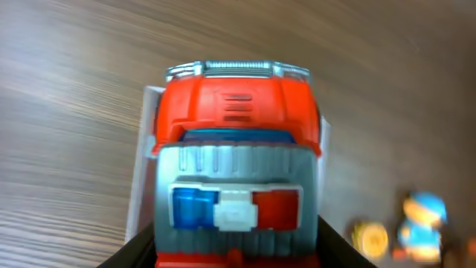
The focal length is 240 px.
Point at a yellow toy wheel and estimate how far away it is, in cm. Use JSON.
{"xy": [369, 234], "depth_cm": 37.3}
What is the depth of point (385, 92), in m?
0.413
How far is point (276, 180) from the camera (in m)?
0.063
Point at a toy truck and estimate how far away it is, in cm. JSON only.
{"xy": [236, 149], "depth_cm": 6.3}
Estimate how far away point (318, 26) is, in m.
0.377
